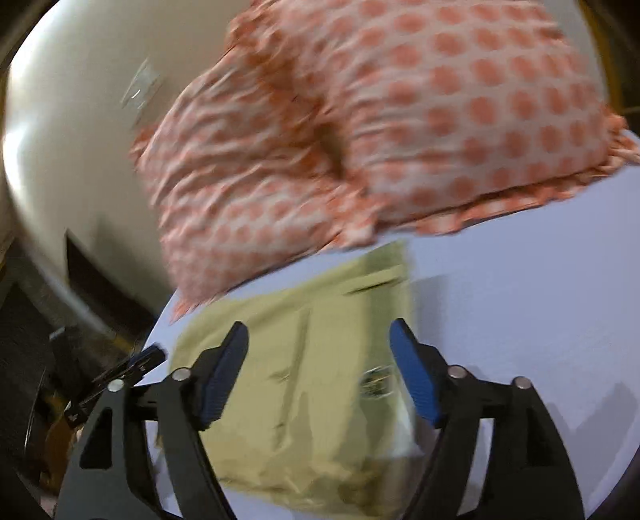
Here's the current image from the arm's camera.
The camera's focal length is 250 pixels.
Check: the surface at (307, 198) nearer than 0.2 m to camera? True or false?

False

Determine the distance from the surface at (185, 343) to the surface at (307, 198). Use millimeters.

The segment joining the surface at (185, 343) and the surface at (307, 198) has a length of 287 mm.

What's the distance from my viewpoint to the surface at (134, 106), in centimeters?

The distance from the camera to the surface at (134, 106) is 37 cm.

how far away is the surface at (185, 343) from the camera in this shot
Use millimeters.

The estimated depth of the surface at (185, 343) from the camera is 312 mm.

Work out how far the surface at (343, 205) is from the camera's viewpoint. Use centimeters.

The surface at (343, 205) sits 35 cm from the camera.

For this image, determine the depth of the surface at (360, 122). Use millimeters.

From where the picture was taken, the surface at (360, 122) is about 244 mm away.

